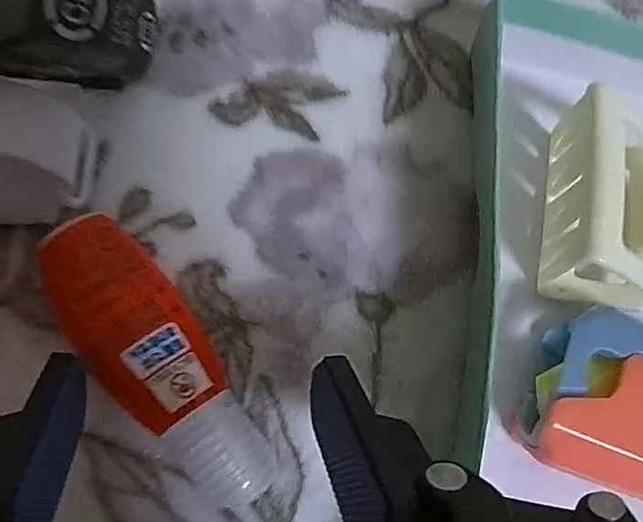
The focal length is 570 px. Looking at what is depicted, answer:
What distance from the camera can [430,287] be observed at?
0.490 ft

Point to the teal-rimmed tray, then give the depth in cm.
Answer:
(486, 214), 13.3 cm

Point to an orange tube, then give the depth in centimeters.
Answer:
(137, 316), 11.9 centimeters

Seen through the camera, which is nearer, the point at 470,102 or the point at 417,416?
the point at 417,416

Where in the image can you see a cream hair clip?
(616, 214)

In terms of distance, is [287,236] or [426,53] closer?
[287,236]

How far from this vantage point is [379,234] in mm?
152

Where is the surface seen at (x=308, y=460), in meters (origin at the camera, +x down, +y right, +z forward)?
(0.049, -0.002, 0.134)

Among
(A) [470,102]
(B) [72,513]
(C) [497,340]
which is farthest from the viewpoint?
(A) [470,102]

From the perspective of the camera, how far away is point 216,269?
145 millimetres

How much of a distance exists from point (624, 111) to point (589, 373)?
0.224ft

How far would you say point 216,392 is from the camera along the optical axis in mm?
122

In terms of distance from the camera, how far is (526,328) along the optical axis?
147mm

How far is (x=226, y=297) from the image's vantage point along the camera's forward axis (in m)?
0.143

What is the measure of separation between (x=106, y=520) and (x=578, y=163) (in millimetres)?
149

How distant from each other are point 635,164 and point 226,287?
11.6 centimetres

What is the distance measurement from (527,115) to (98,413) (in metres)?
0.150

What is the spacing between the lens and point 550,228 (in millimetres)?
146

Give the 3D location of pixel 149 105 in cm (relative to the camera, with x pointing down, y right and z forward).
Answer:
(-4.6, -4.9, 15.6)

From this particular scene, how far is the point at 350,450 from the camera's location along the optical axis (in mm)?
97
